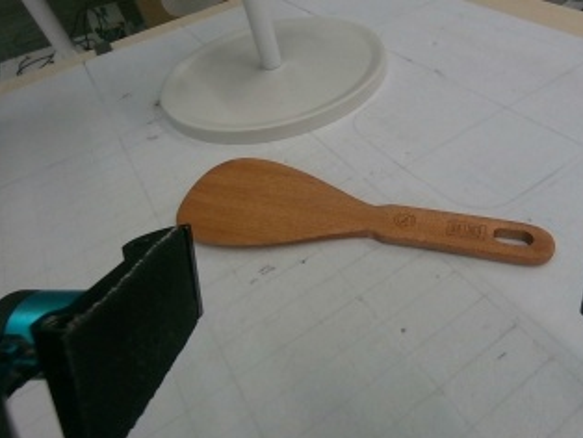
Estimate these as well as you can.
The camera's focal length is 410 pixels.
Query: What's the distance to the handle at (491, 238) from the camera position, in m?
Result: The depth is 0.210 metres.
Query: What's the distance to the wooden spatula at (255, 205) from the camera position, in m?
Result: The depth is 0.252 metres.
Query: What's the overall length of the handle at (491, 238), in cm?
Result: That's around 9.3 centimetres.
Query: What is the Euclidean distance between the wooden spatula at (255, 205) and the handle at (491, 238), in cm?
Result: Best guess: 14.0 centimetres.
